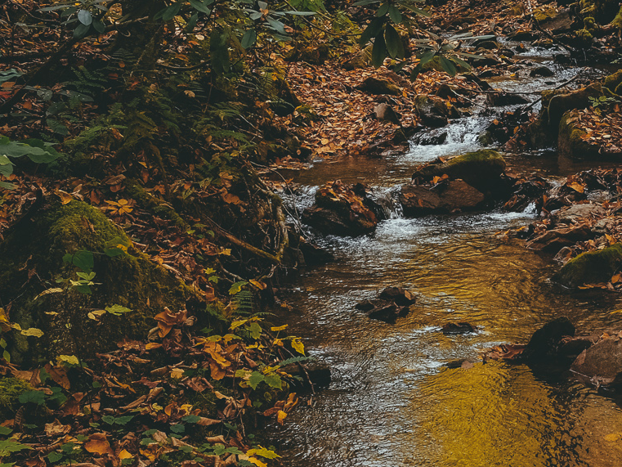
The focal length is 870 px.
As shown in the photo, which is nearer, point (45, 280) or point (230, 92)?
point (45, 280)

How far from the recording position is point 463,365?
222 inches

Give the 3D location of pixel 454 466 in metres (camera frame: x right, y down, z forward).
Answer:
(0.76, 1.21, 4.65)

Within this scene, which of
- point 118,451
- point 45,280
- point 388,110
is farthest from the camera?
point 388,110

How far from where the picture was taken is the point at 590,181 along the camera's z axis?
8466 millimetres

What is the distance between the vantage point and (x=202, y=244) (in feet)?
20.5

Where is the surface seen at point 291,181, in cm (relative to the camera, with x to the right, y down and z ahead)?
(-16, -53, 891)

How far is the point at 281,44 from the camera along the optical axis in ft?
40.1

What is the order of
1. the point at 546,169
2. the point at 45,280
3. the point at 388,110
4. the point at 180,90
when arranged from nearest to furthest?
the point at 45,280
the point at 180,90
the point at 546,169
the point at 388,110

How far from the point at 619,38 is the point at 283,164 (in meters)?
5.83

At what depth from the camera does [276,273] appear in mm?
6940

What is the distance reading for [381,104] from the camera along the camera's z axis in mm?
11433

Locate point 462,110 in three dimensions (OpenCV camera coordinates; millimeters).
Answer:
(1954, -1592, 11162)

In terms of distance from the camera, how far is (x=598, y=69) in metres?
11.9

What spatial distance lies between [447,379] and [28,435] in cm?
255

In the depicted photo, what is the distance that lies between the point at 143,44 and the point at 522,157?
16.7 feet

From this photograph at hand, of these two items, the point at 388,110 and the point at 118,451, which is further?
the point at 388,110

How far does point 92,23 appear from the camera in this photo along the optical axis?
17.9ft

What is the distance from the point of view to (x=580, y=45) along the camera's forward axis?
12.7 meters

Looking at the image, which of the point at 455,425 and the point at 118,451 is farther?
the point at 455,425

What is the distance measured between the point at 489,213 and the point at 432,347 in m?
2.75

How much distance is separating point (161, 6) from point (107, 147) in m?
1.18

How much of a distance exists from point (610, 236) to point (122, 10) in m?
4.24
